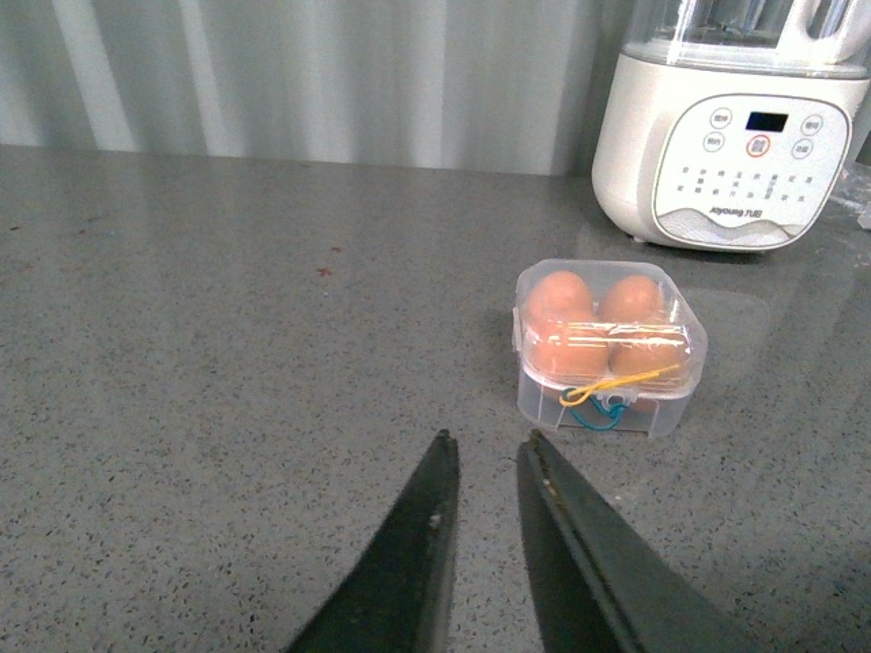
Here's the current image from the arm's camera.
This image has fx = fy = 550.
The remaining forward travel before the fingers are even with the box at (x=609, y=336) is 17.2cm.
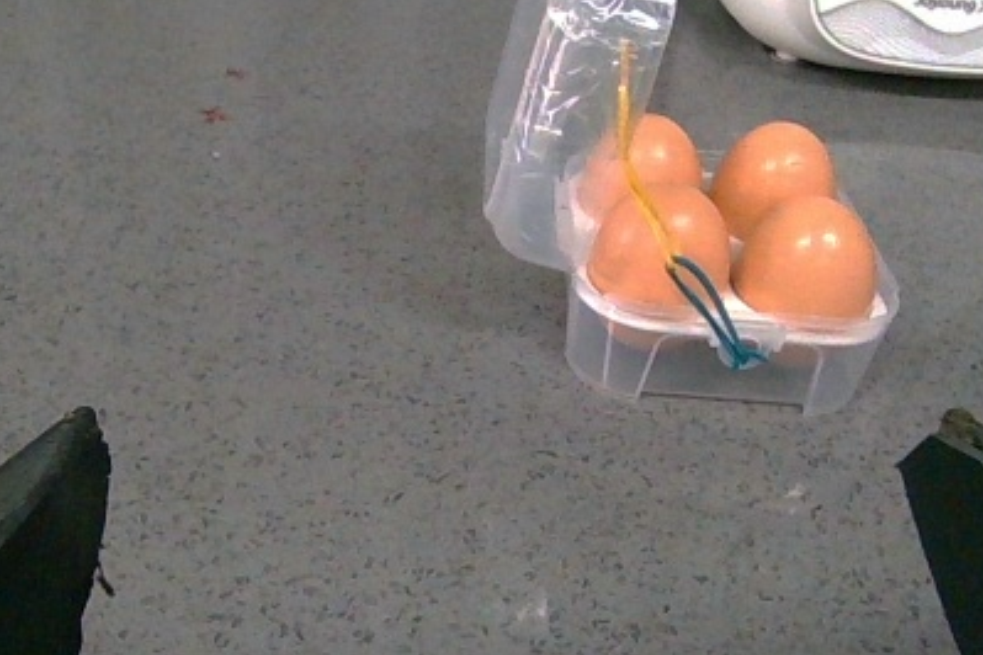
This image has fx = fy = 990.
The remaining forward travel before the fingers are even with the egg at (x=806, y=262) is 16.7cm.
